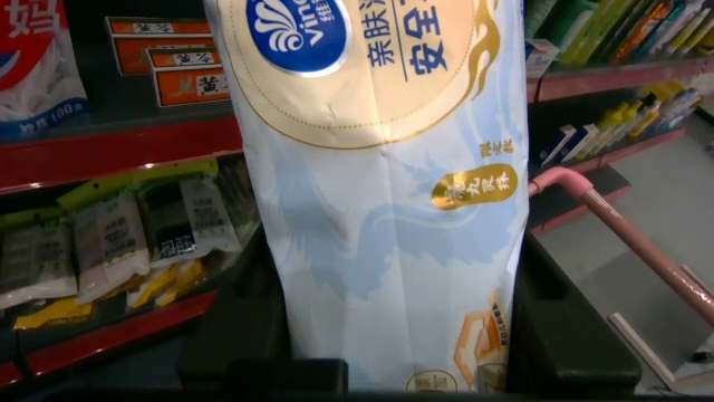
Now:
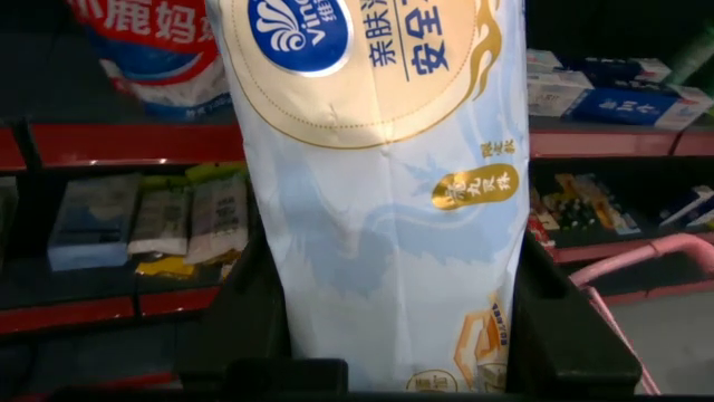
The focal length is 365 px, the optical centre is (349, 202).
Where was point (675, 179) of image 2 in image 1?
[545, 123]
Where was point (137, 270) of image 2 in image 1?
[16, 327]
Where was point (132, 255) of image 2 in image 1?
[4, 311]
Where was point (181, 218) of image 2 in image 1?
[62, 254]
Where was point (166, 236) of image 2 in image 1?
[46, 279]
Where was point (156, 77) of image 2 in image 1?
out of view
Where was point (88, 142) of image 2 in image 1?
out of view
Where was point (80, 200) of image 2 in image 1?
out of view
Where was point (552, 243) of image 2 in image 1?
hidden
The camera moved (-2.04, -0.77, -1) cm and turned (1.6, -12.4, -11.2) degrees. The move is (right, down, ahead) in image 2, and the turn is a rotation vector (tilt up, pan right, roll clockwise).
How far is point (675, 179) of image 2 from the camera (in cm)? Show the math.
Same point in image 1: (545, 123)
Lens distortion: too large to triangulate
Depth by eye ≈ 95.8 cm
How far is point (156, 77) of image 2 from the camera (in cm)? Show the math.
Same point in image 1: out of view, so can't triangulate
Depth by eye ≈ 32.3 cm
